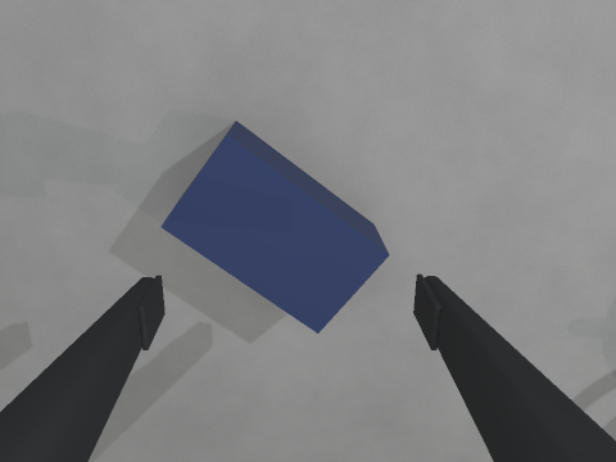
Tell me the distance from the viewpoint to the block at (276, 229). Use millimetres. -> 203 mm
Which object, pixel (335, 350) or pixel (280, 173), has more distance to the camera? -> pixel (335, 350)
Which sits in front relative to the camera, pixel (407, 315) or pixel (422, 95)? -> pixel (422, 95)
how far pixel (102, 235) from the block at (276, 229)
Use millimetres. -> 95 mm
